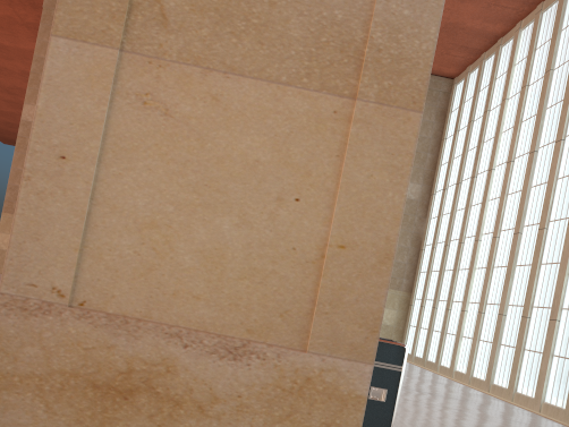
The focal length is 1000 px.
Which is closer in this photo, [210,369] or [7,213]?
[210,369]

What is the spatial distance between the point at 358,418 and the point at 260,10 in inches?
132

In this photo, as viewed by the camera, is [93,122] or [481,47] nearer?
[93,122]

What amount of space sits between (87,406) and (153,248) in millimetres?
1347

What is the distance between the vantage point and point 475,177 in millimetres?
52230

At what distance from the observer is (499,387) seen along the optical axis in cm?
4037

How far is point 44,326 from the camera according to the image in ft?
25.7

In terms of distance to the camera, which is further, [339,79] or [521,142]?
[521,142]

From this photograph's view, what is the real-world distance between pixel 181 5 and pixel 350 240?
2311 mm

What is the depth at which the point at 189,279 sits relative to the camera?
7963mm

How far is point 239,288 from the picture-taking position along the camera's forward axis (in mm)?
7986

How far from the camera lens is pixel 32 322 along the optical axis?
7.83 meters

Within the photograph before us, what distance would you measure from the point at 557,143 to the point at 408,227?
925 inches

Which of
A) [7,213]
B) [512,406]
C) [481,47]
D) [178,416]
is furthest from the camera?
[7,213]

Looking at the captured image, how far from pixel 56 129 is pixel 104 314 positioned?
150 cm

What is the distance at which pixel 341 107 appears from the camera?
815 cm

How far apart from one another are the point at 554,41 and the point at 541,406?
16337mm

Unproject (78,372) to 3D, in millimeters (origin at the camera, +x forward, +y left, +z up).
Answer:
(7823, 1621, -1249)

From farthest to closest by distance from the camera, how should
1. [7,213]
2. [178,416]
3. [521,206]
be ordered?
[7,213]
[521,206]
[178,416]

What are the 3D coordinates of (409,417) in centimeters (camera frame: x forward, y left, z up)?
(1975, -249, -406)

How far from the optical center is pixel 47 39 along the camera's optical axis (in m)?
62.0

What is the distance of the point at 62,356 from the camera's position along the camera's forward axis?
7823mm

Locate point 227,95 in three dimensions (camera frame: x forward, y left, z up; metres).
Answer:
(8.09, 0.46, 0.94)
